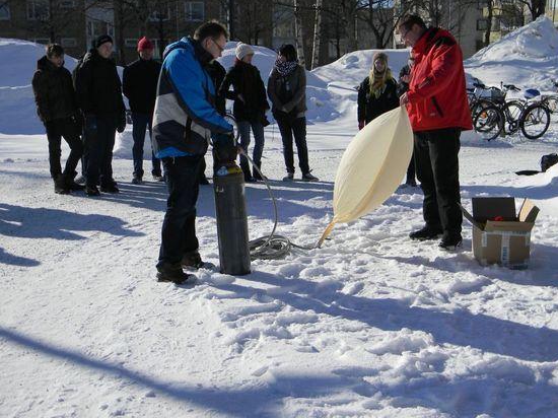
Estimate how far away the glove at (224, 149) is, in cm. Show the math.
Opposite edges: (224, 133), (224, 165)
Physical span ≈ 22.1 cm
Span in the image = 165 - 133 = 32 px
Focal length ≈ 770 px
Distance from the camera = focal length · physical span / span in the image = 770 · 22.1 / 32 = 531.8 cm
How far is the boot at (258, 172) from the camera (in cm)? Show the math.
Opposite edges: (254, 161), (259, 181)
Physical span ≈ 25.0 cm
Span in the image = √((259 - 254)² + (181 - 161)²) = 21 px
Distance from the camera = focal length · physical span / span in the image = 770 · 25.0 / 21 = 916.7 cm
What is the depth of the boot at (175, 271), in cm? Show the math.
Opposite edges: (156, 271), (191, 276)
Physical span ≈ 23.8 cm
Span in the image = √((191 - 156)² + (276 - 271)²) = 35 px
Distance from the camera = focal length · physical span / span in the image = 770 · 23.8 / 35 = 523.6 cm
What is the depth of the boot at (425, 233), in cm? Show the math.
Opposite edges: (409, 234), (442, 232)
Physical span ≈ 27.7 cm
Span in the image = √((442 - 409)² + (234 - 232)²) = 33 px
Distance from the camera = focal length · physical span / span in the image = 770 · 27.7 / 33 = 646.3 cm
